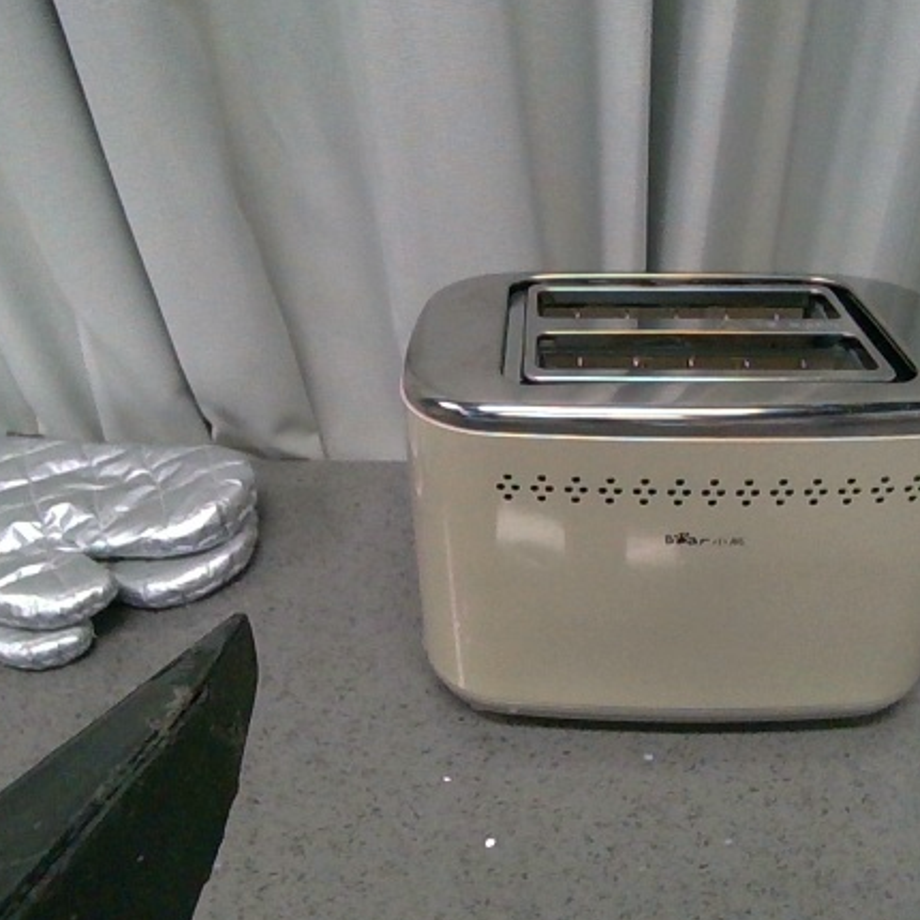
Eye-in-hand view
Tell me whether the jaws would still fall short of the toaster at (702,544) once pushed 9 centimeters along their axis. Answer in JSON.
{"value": true}
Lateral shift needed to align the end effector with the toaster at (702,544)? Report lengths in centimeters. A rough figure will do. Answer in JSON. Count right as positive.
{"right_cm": 6}
